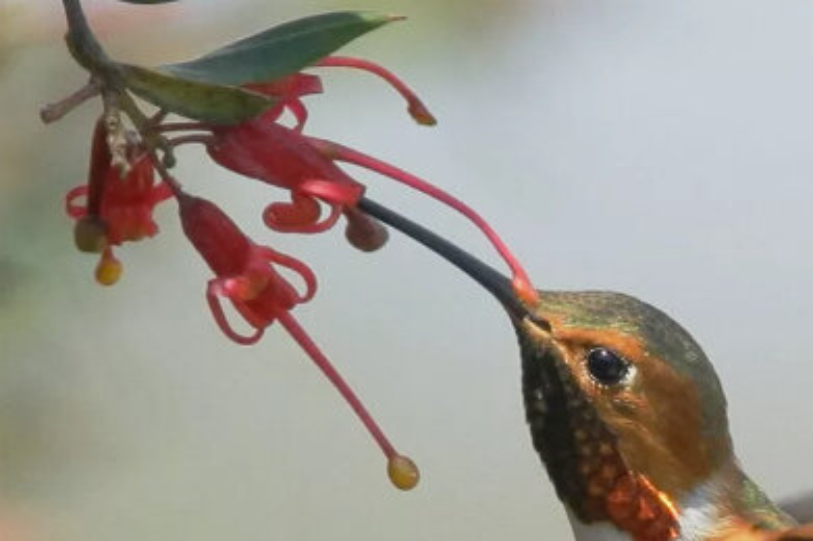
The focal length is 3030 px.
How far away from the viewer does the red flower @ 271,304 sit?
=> ~22.2 cm
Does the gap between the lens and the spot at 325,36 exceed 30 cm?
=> no
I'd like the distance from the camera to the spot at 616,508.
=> ~25.0 cm
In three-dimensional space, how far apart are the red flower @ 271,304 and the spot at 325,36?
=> ~2.8 cm
